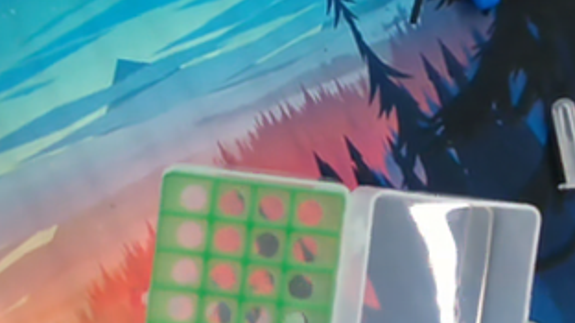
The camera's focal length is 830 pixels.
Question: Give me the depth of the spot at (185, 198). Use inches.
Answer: About 15 inches from the camera.

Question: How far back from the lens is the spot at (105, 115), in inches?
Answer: That's 20 inches.

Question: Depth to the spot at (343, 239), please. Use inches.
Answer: Somewhere near 15 inches.

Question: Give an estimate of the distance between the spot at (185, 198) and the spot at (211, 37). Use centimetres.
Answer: About 16 centimetres.

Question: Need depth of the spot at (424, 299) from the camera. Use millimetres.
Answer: Roughly 472 millimetres.

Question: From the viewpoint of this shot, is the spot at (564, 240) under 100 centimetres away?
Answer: yep

